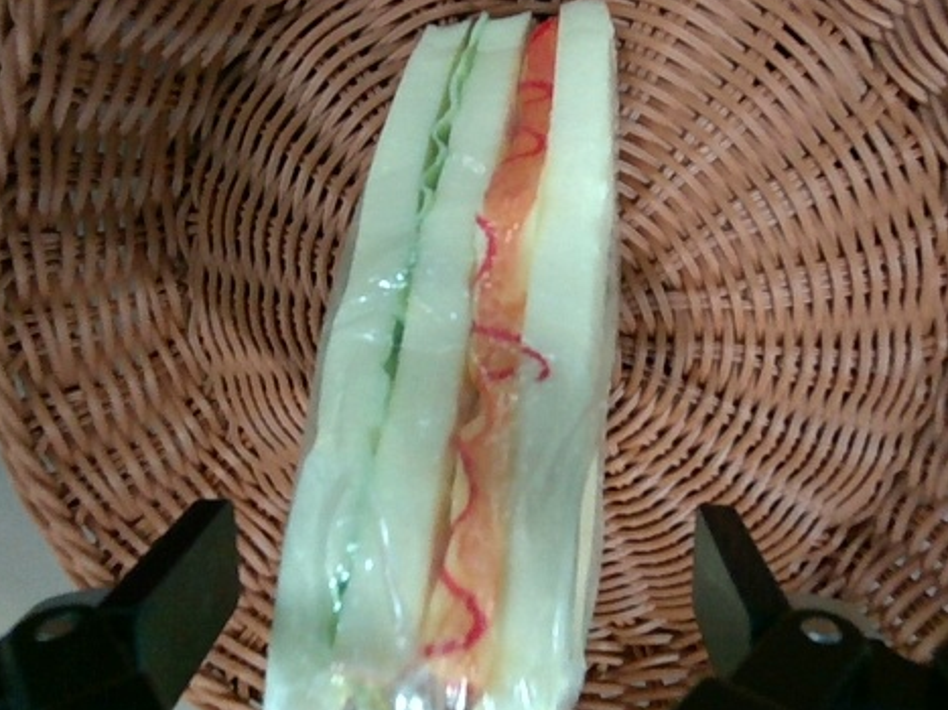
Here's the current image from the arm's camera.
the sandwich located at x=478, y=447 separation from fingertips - 1.6 in.
